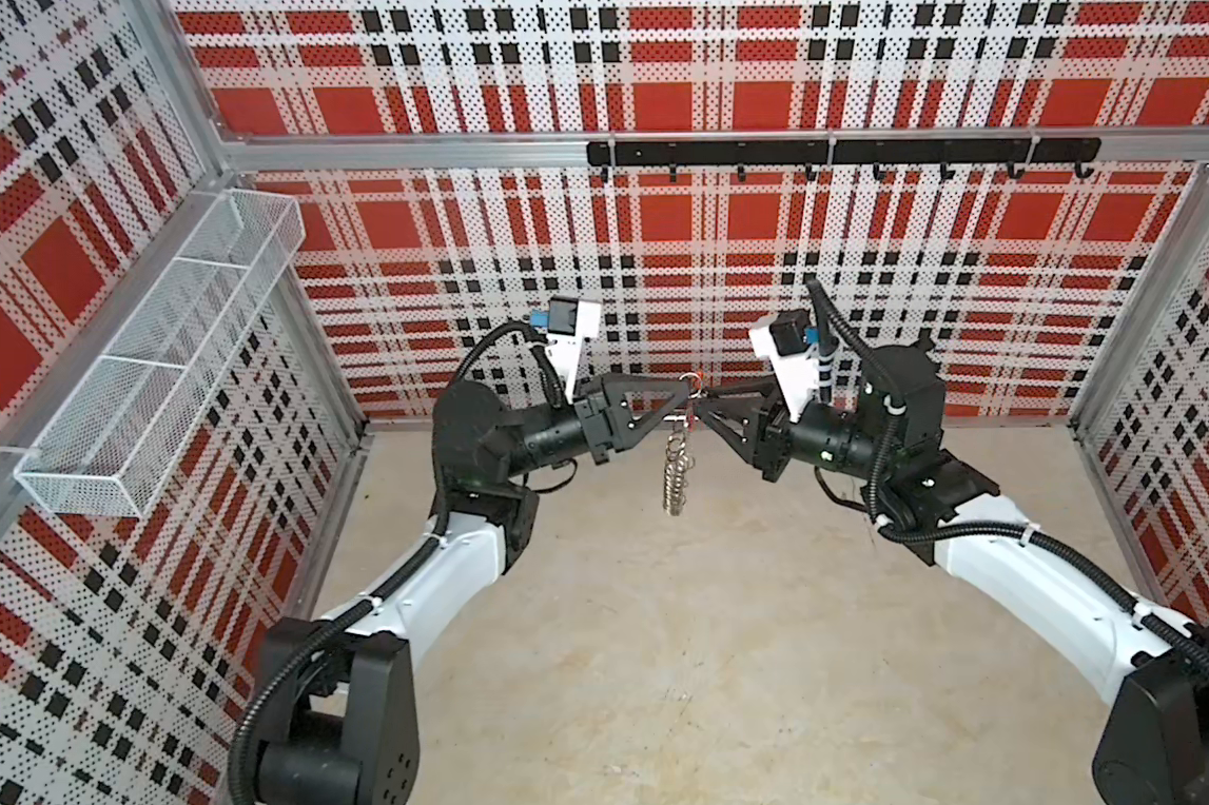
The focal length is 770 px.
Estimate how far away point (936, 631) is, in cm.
100.6
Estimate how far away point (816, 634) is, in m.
0.997
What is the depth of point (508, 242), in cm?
105.0
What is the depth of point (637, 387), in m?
0.706
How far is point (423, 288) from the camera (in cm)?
110.5
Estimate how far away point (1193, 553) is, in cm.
102.4
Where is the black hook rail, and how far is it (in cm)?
(743, 153), 91.0 cm
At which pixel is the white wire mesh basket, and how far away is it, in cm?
(253, 234), 93.7 cm
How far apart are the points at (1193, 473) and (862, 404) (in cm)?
65.0
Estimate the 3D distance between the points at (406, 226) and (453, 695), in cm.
61.4
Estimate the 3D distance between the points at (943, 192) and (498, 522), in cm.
72.4
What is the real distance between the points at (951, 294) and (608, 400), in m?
0.658
